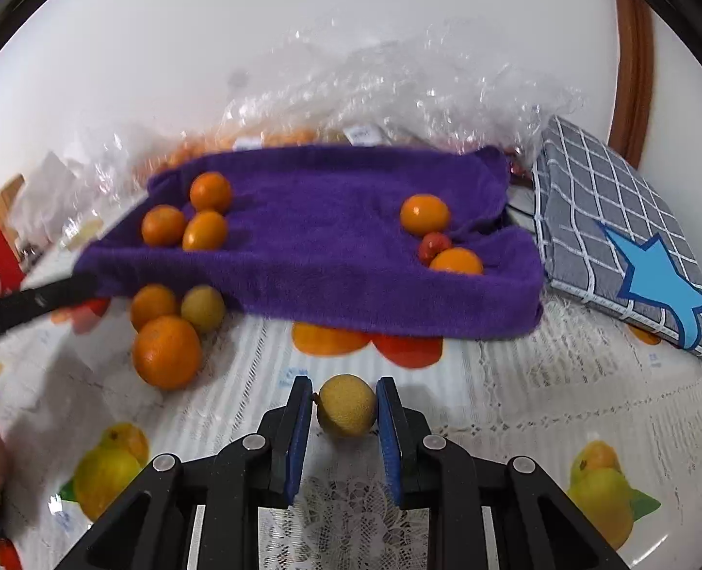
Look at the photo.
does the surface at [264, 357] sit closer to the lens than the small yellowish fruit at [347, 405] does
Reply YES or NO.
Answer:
NO
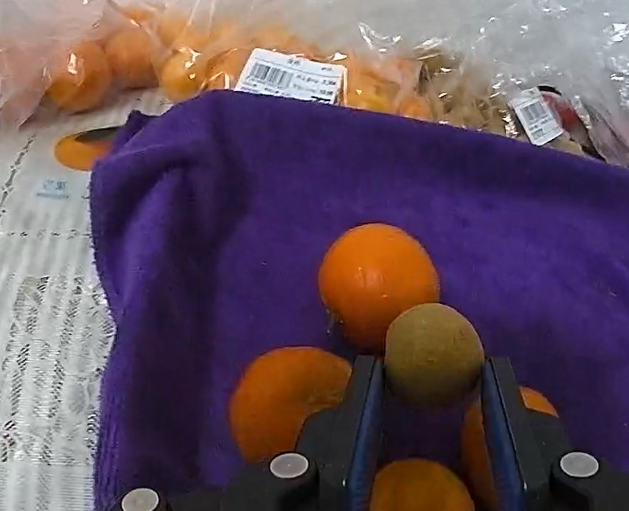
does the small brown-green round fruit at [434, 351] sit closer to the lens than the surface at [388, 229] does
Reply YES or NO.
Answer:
YES
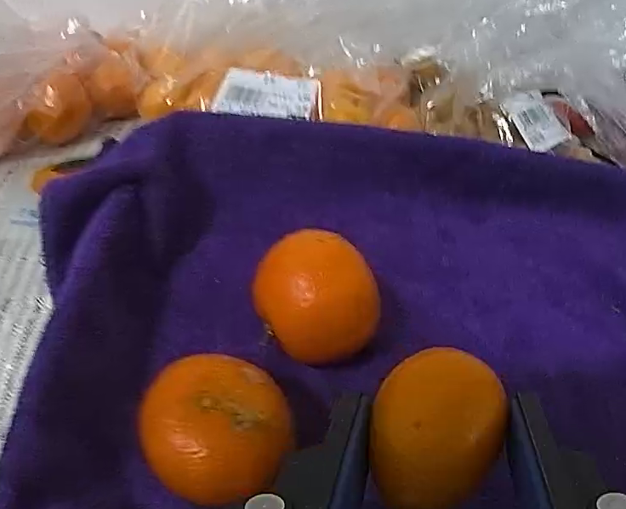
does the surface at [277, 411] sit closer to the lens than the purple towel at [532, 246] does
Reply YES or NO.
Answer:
YES
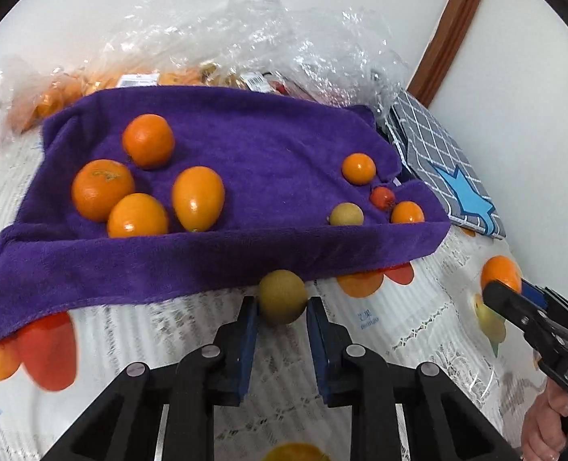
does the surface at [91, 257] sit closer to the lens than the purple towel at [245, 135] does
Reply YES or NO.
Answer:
YES
